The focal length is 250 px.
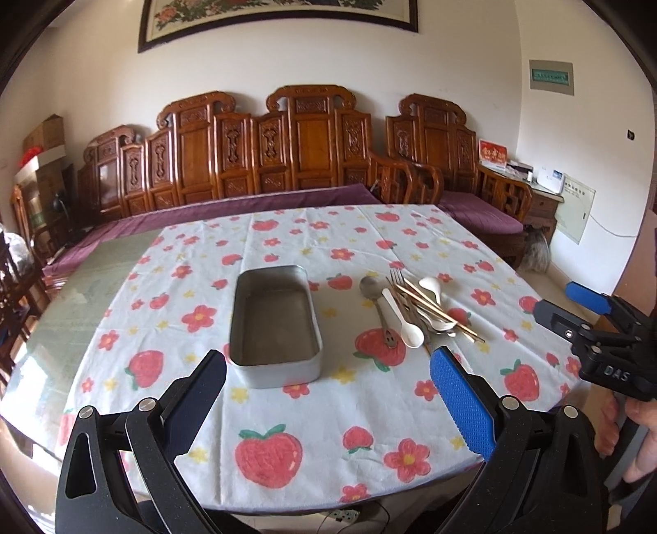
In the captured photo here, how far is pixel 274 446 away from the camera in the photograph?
0.811 ft

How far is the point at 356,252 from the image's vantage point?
603 mm

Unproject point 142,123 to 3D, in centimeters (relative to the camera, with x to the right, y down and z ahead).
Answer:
(-120.2, -101.5, 106.3)

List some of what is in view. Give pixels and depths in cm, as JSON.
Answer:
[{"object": "metal tin", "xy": [275, 324], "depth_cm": 41.1}]

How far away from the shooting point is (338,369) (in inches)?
13.48

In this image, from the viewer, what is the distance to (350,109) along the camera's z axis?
1249mm

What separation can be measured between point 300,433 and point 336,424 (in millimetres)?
45

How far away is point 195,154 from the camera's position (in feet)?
4.01

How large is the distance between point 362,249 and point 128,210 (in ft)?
5.24

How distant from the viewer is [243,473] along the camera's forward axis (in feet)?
0.70

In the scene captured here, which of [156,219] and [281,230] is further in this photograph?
[156,219]

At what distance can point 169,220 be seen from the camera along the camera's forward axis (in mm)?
1109

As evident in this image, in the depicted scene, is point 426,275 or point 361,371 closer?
point 361,371

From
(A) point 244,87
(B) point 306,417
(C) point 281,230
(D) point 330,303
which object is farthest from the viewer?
(A) point 244,87

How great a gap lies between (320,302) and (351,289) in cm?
7.0

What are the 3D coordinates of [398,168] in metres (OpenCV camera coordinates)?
(0.318, -0.503, 1.038)

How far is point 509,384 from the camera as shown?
295mm

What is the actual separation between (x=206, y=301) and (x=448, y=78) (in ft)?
6.37
